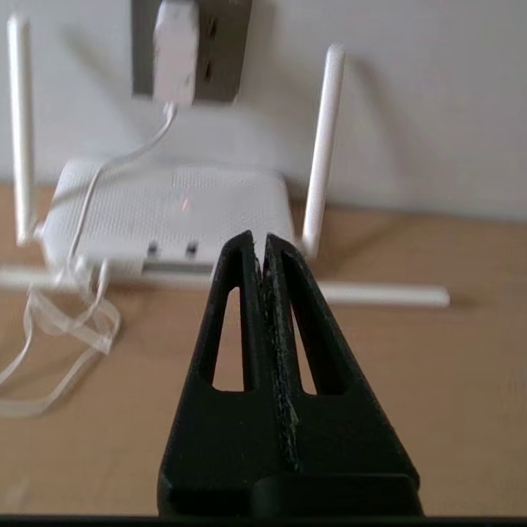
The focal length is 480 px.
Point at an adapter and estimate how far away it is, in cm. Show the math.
Position in the image: (176, 49)
Opposite edges: (153, 52), (197, 53)
Size in the image = √((197 − 153)² + (53 − 52)²) = 44 px
Actual size ≈ 3.3 cm
Distance = focal length × actual size ÷ size in the image = 480 × 3.3 ÷ 44 = 36.0 cm
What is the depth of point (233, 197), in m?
0.44
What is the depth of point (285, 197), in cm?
44.9
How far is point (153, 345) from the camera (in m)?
0.38
